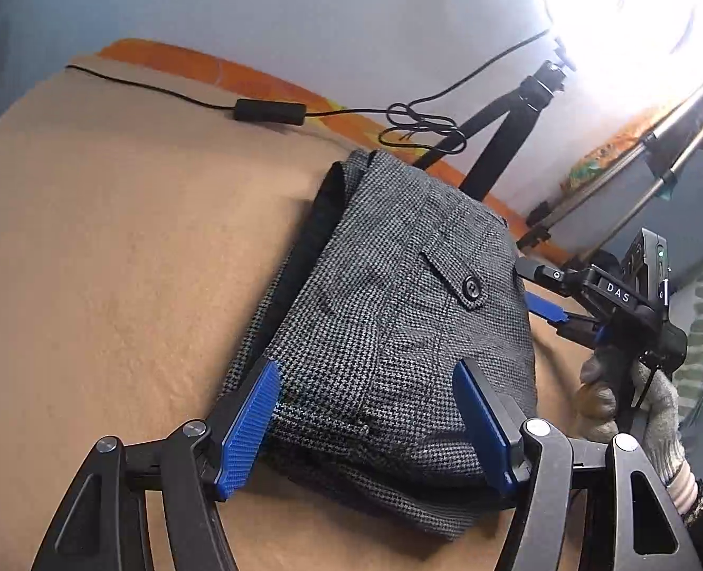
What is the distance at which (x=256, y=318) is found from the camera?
0.165m

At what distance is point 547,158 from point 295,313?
43.5cm

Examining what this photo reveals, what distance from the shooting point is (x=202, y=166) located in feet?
0.710

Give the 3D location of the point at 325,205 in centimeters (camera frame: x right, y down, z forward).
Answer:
(-1.7, -5.3, 21.2)

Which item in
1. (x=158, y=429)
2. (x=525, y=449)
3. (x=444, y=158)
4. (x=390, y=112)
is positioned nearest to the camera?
(x=525, y=449)

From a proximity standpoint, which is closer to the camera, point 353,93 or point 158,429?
point 158,429

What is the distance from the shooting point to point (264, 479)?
138mm

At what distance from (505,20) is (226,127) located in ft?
1.071

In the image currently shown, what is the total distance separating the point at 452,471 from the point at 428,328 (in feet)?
0.282

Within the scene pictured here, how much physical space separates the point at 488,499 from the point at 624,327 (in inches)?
6.64

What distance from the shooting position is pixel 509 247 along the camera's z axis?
257 mm

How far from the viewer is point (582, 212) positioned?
0.449 meters

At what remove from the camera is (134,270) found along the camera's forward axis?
0.514 feet

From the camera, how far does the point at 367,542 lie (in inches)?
5.51

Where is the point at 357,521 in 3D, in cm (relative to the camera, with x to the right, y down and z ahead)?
(0.1, 13.1, 14.6)

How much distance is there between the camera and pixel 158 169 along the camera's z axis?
196mm

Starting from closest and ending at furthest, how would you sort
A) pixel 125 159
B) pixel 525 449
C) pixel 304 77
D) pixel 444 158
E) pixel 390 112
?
pixel 525 449, pixel 125 159, pixel 390 112, pixel 304 77, pixel 444 158

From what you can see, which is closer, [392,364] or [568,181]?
[392,364]

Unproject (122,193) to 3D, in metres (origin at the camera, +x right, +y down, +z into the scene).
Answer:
(-0.155, -0.060, 0.173)

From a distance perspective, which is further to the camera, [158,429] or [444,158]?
[444,158]

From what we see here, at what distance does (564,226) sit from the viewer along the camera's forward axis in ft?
1.582

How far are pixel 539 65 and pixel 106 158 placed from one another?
1.497 feet

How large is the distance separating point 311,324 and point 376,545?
5.26 inches
